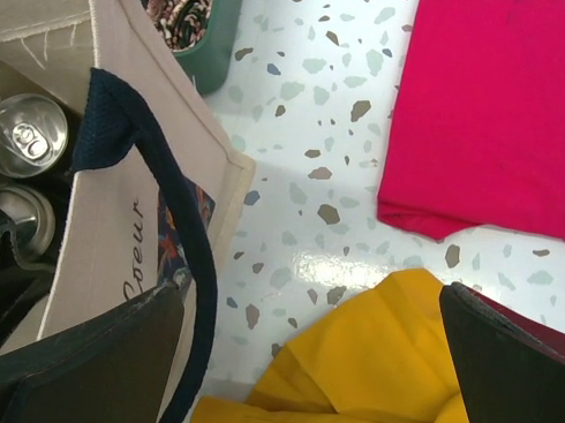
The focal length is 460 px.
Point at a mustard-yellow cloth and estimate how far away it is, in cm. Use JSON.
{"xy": [354, 422], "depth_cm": 33.2}
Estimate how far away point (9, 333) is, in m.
0.248
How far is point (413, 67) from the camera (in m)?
0.407
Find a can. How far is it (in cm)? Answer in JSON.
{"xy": [25, 136], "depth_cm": 27.1}
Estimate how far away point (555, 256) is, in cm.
38.3
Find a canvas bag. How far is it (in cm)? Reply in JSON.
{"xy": [42, 19], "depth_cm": 18.6}
